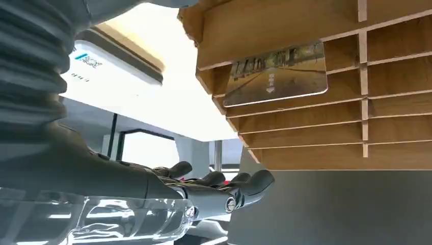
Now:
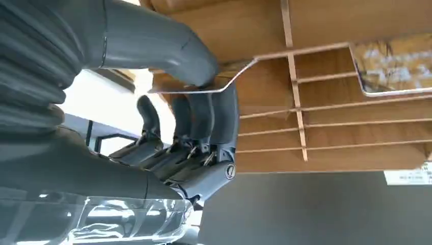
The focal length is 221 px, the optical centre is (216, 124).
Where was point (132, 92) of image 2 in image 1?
[161, 83]
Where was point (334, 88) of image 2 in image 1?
[414, 70]
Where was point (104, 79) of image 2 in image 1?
[133, 70]
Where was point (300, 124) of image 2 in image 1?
[364, 115]
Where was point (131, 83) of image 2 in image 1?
[160, 74]
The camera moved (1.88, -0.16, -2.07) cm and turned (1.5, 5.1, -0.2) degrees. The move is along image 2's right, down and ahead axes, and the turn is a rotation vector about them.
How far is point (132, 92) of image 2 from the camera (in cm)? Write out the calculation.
Same point in image 1: (161, 83)
Lens distortion: small
With the camera's turn undone = (161, 83) rotated by (-1.5, -5.1, 0.2) degrees = (140, 88)
Shift in x = 140 - 132 = 8 px, too small to triangulate
Estimated depth ~ 31.6 cm
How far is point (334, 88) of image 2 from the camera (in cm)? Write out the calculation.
Same point in image 1: (414, 70)
Lens distortion: small
With the camera's turn undone = (414, 70) rotated by (-1.5, -5.1, 0.2) degrees = (380, 80)
Shift in x = 380 - 334 = 46 px
Pixels from centre = 380 - 216 = 164 px
Depth = (focal length * move right - pixels from centre * move ahead) / shift = (221 * 1.88 - 164 * (-2.07)) / 46 = (415.48 - (-339.48)) / 46 = 754.96 / 46 = 16.4 cm
